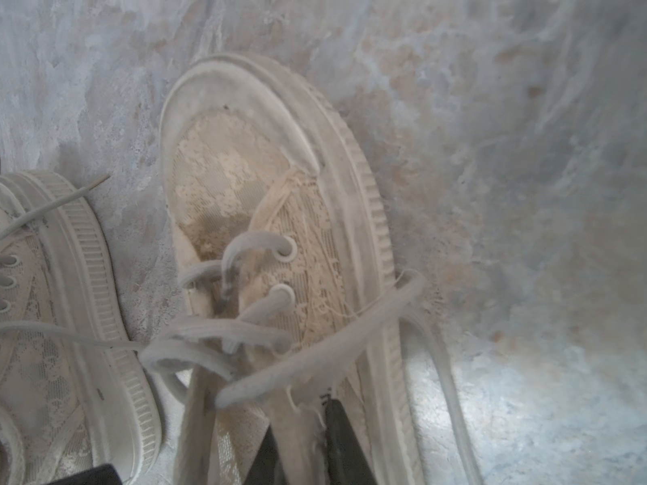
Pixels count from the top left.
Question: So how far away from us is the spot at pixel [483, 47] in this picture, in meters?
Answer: 0.122 meters.

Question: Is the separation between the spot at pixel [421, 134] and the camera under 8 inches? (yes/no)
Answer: Yes.

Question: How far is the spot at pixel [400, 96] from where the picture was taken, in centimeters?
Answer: 13.4 centimeters.

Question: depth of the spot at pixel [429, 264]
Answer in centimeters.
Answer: 13.1 centimeters.

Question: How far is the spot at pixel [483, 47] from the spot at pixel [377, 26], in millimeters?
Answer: 48 millimeters.

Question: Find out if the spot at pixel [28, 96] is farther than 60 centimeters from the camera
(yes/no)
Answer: No.

